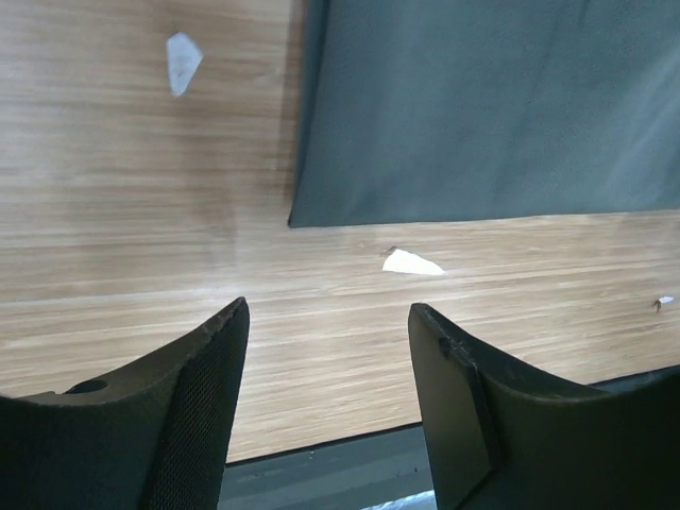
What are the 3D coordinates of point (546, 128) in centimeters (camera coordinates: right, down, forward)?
(8.5, -5.4, 17.1)

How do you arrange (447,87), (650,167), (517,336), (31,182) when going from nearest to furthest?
(31,182)
(447,87)
(650,167)
(517,336)

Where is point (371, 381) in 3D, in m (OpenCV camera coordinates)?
(0.018, 0.073, 0.243)

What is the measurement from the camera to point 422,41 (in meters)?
0.13

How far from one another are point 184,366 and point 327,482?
25.4cm

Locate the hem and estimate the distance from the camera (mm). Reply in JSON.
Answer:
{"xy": [310, 138], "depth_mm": 142}

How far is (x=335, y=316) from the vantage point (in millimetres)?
200

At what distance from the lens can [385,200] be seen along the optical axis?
167 mm

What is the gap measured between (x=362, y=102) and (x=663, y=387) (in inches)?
4.78

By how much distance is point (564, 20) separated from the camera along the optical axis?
0.14 m

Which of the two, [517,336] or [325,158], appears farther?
[517,336]

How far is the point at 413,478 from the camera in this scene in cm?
34.1

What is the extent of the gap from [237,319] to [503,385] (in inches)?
3.27

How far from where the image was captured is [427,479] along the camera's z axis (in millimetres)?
350

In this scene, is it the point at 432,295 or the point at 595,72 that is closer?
the point at 595,72

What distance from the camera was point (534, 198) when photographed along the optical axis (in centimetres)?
19.4

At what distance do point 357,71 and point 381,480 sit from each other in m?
0.30

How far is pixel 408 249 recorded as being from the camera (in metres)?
0.19
